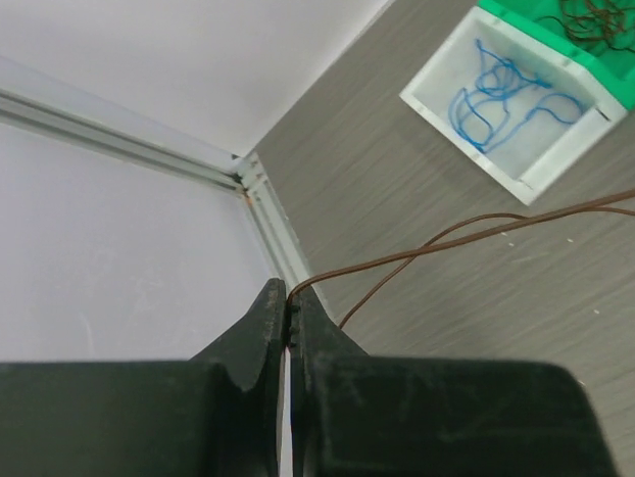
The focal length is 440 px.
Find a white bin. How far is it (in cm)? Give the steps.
Pixel: (546, 144)
Endpoints: (444, 42), (578, 157)
Apparent size = √((578 − 444)² + (157 − 42)²) = 177 px
Actual size ≈ 18.5 cm
Depth = focal length × actual size ÷ apparent size = 440 × 18.5 ÷ 177 = 46.0 cm
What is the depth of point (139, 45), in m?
0.569
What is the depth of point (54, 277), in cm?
45.7
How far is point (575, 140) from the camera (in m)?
0.422
